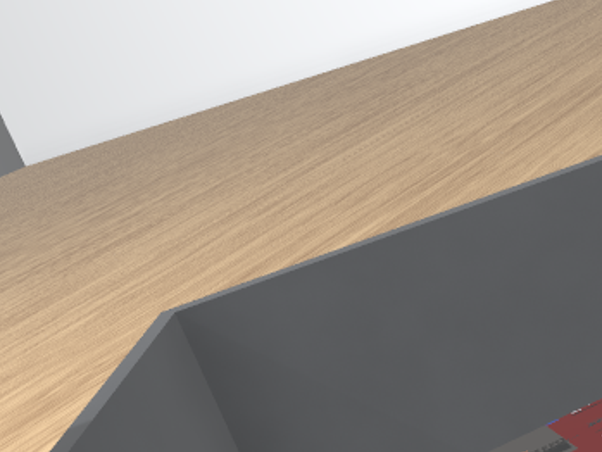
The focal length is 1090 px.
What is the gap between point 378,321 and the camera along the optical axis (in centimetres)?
40.0

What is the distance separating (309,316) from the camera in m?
0.404

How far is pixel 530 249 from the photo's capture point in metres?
0.385

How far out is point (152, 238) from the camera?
68.58 inches

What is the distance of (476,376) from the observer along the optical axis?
401 mm

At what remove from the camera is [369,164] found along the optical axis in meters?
1.615
